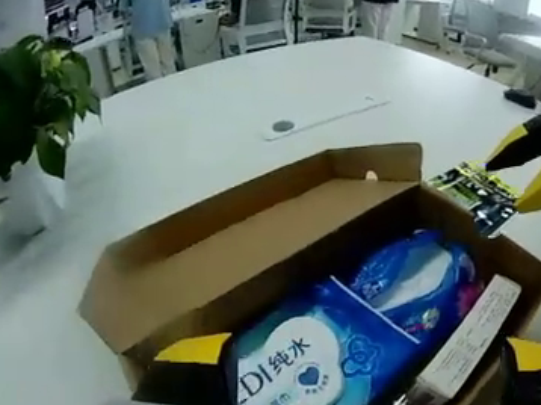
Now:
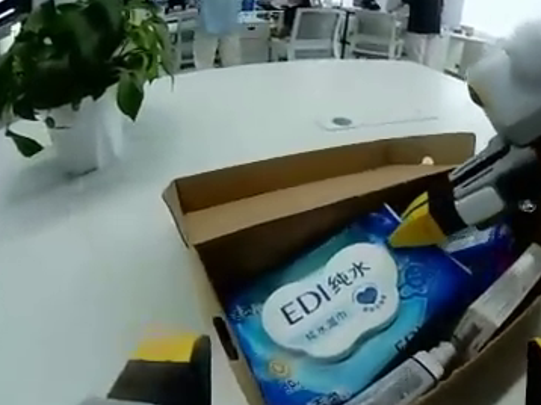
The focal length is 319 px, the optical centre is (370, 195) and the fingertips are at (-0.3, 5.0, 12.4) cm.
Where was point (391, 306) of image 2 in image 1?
[334, 386]
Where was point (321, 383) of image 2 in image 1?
out of view
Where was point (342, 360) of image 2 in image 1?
out of view
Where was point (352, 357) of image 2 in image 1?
out of view
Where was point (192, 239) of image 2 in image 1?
[117, 348]
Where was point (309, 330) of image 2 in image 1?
out of view
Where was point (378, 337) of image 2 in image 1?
out of view
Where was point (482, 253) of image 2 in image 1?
[436, 297]
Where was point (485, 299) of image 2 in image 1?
[436, 366]
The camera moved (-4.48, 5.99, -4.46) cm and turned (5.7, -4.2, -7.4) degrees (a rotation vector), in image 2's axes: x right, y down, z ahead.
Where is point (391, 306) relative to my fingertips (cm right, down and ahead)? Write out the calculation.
Same point in image 1: (334, 386)
Lens distortion: too large to triangulate
Estimated depth ≈ 22.2 cm
Right of the camera ≈ 1.5 cm
Down from the camera ≈ 8.1 cm
Offset = (right, down, depth) − fingertips = (1.5, 8.1, 22.2) − (-0.3, 5.0, 12.4) = (1.8, 3.1, 9.8) cm
Between the fingers? no
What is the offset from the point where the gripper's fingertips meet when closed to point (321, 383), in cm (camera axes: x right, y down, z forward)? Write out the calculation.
Same point in image 1: out of view, so can't triangulate
Estimated depth ≈ 17.8 cm
Right of the camera ≈ -3.2 cm
Down from the camera ≈ 12.1 cm
Offset = (right, down, depth) − fingertips = (-3.2, 12.1, 17.8) − (-0.3, 5.0, 12.4) = (-2.9, 7.1, 5.4) cm
Between the fingers? no
